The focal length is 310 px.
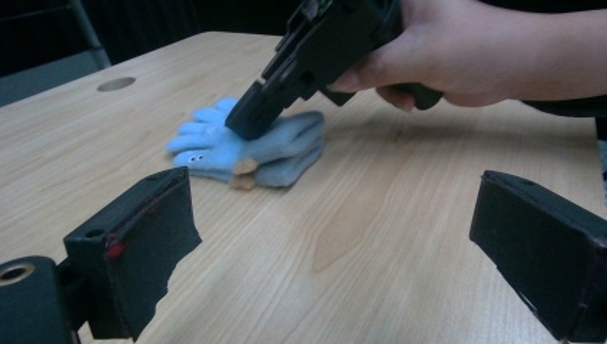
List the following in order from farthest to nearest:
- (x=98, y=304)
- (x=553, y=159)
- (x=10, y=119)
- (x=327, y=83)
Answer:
(x=10, y=119)
(x=553, y=159)
(x=327, y=83)
(x=98, y=304)

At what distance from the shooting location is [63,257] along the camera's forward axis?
0.609 ft

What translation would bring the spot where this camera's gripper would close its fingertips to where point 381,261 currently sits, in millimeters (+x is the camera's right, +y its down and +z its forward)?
(32, 40, 51)

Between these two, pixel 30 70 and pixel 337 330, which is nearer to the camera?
pixel 337 330

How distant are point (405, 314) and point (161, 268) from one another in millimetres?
111

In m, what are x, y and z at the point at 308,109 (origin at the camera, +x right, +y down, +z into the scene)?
(0.005, -0.063, 0.312)

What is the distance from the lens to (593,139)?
233 millimetres

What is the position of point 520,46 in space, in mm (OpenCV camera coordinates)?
(127, -74, 181)

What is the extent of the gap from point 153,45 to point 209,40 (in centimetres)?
177.8

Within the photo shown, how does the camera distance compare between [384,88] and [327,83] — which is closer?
[327,83]

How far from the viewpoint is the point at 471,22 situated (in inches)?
7.09

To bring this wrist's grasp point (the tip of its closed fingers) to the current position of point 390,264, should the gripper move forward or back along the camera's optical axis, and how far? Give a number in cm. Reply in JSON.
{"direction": "forward", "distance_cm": 4.9}

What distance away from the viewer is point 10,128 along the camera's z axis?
340 millimetres

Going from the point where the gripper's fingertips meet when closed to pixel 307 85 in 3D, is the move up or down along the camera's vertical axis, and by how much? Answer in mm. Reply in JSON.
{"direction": "up", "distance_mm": 57}

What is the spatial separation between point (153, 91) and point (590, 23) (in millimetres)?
413

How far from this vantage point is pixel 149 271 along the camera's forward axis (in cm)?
7.4

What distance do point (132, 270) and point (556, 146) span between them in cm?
28.0

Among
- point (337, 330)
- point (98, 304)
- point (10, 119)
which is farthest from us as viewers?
point (10, 119)

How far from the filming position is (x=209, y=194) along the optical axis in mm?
221

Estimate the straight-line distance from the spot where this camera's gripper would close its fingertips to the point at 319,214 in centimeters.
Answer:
8.4

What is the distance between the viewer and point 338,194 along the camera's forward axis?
209 mm

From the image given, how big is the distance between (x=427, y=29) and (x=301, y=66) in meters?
0.078

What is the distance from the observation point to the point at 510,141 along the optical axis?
0.786 ft

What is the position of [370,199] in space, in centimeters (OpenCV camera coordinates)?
(4.3, 1.8, 20.2)

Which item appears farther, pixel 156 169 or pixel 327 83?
pixel 156 169

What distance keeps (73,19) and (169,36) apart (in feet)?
2.247

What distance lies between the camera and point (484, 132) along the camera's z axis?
25.2 centimetres
